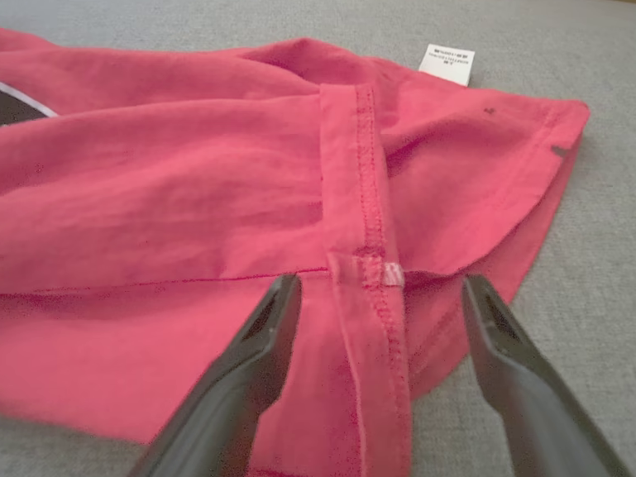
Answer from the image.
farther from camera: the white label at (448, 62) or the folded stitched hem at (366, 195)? the white label
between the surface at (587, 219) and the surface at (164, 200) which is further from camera the surface at (587, 219)
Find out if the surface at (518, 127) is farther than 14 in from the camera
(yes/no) no
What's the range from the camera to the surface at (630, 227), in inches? approx. 6.0 in
